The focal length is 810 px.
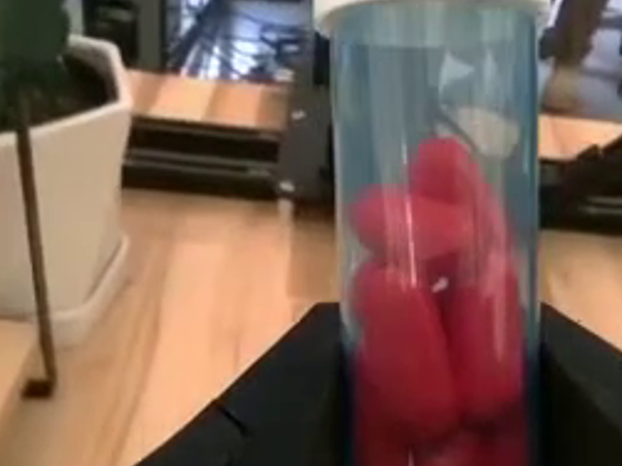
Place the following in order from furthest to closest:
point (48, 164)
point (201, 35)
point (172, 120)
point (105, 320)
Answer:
point (201, 35) → point (172, 120) → point (105, 320) → point (48, 164)

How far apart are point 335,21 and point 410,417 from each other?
0.144 ft

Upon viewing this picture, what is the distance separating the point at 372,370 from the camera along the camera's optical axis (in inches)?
3.47

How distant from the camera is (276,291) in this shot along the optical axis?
1.651ft

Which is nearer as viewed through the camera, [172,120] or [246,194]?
[246,194]

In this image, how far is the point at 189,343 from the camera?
461 mm

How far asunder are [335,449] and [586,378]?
27mm

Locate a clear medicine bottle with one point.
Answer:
(437, 244)

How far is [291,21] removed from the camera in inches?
100.11

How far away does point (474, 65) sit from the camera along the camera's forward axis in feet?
0.275

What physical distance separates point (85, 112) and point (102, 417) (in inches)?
6.02

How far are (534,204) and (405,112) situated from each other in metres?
0.019

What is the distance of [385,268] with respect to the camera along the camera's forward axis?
0.284 feet

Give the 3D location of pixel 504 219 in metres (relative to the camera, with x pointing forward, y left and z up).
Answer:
(0.086, -0.021, 0.002)

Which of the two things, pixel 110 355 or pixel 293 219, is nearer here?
pixel 110 355

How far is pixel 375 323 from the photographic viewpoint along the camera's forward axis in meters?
0.088

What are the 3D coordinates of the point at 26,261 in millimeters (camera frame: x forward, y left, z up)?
(397, 138, -14)

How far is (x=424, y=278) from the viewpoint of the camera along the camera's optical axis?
8.5cm
